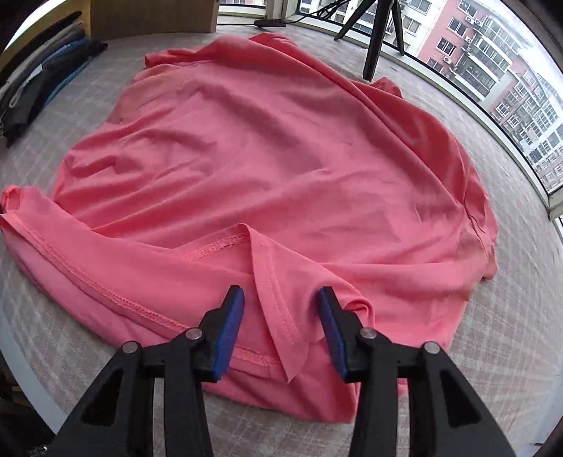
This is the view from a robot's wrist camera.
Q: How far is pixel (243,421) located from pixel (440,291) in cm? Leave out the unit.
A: 18.0
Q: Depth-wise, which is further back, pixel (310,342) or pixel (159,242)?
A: pixel (159,242)
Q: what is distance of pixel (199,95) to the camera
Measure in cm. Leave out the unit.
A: 18.0
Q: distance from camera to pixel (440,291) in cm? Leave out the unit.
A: 12.4
